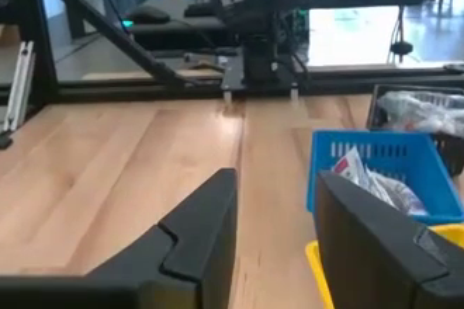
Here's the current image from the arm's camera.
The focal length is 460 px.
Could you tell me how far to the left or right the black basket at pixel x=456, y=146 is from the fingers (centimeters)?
right 20.5 cm
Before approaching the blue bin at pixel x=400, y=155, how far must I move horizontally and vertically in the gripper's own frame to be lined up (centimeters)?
right 14.4 cm, down 14.3 cm
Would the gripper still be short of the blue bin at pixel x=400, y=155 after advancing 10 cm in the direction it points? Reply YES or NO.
YES
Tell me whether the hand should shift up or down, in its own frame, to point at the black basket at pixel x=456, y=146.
down
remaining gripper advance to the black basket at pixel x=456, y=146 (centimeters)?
32.0 cm
